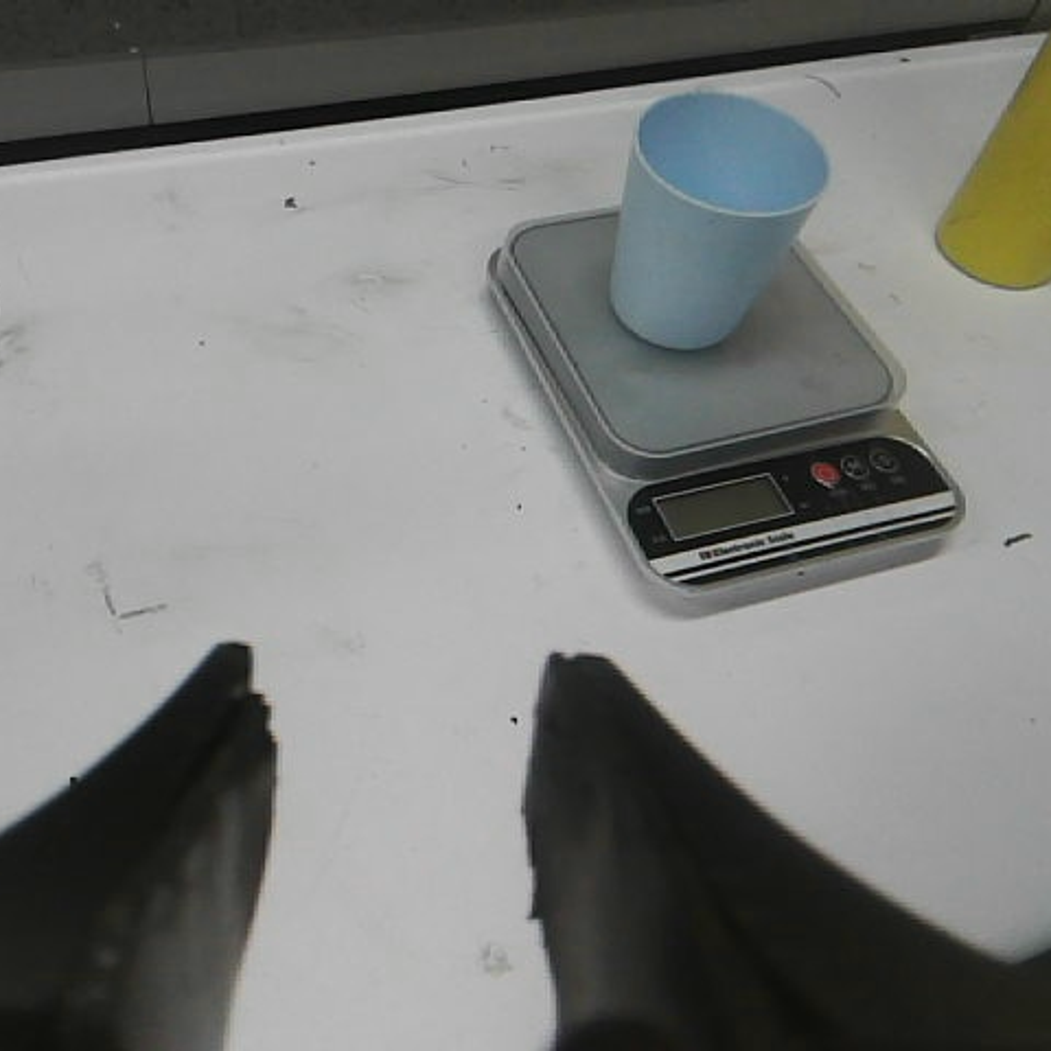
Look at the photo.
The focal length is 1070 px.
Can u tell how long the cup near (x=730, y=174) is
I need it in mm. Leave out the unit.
101
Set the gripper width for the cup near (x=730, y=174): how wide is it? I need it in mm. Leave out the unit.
64
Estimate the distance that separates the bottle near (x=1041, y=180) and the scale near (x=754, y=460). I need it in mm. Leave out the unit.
220
